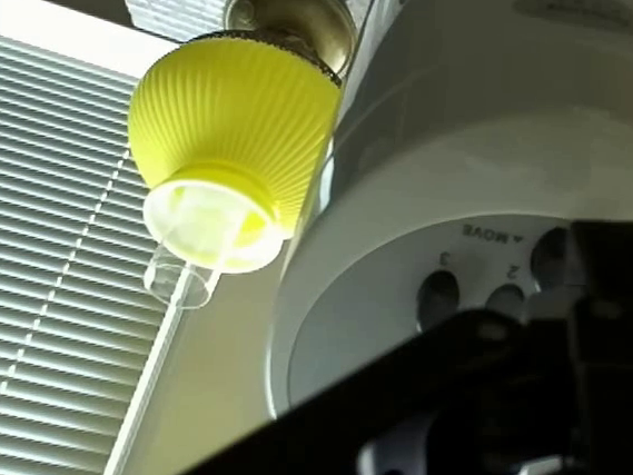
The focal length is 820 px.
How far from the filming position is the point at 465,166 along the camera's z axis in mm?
196

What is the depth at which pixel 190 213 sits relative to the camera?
663 millimetres

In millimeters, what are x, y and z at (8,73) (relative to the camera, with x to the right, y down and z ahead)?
(-401, -220, 1155)

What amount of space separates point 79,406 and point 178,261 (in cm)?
32.6

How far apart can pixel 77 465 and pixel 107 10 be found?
642 mm

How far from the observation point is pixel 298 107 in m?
0.665

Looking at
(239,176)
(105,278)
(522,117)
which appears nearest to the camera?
(522,117)

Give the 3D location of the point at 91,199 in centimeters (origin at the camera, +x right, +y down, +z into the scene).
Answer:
(-27.2, -4.9, 107.0)

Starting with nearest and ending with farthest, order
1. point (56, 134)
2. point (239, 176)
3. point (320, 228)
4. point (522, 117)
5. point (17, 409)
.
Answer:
point (522, 117)
point (320, 228)
point (239, 176)
point (17, 409)
point (56, 134)

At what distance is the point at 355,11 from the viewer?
3.274ft

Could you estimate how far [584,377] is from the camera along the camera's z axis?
100 mm

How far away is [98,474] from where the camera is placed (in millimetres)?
884

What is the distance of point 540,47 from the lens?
0.667ft

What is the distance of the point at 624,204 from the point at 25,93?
3.502ft

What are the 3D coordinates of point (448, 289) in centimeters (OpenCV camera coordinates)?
(3.5, 1.4, 21.4)

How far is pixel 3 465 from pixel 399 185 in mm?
775

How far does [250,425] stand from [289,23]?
44.5 cm

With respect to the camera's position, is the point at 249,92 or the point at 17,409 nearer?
the point at 249,92

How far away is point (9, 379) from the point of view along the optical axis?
92.0 centimetres

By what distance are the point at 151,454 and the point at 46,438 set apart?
103 mm

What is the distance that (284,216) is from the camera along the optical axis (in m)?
0.676

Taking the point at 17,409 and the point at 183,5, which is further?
the point at 183,5

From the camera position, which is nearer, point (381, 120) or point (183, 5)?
point (381, 120)
